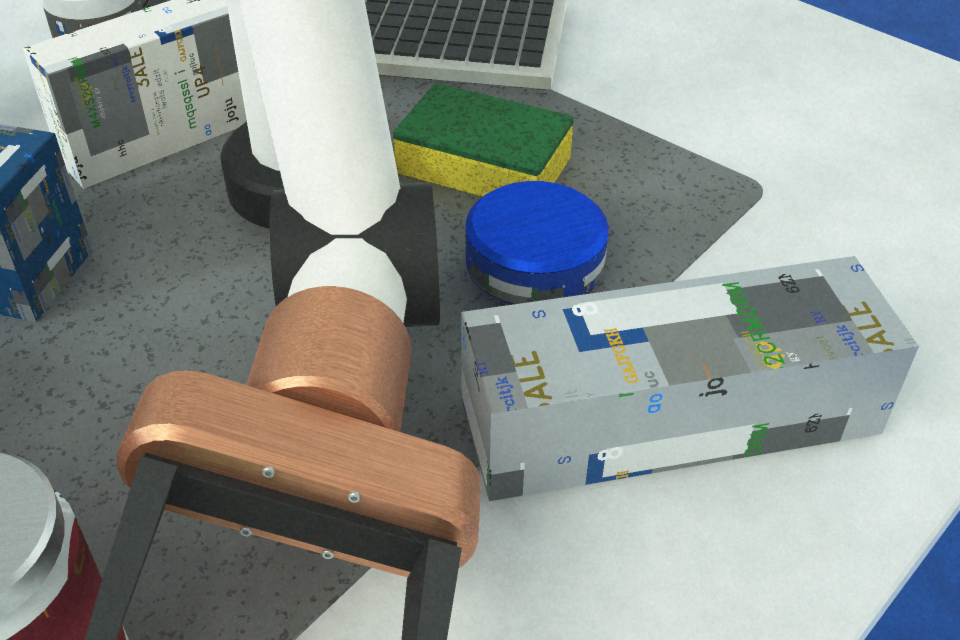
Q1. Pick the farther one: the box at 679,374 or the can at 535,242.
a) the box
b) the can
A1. b) the can

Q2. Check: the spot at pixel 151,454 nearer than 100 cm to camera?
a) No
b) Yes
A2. b) Yes

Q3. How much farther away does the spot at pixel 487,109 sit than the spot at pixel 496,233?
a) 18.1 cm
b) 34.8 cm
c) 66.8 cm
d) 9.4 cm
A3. d) 9.4 cm

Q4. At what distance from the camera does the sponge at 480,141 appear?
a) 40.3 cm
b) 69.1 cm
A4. b) 69.1 cm

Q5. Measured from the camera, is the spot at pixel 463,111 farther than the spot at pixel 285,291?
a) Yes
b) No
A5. a) Yes

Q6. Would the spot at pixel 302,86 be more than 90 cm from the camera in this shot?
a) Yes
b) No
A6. b) No

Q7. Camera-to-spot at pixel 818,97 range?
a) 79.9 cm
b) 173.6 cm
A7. a) 79.9 cm

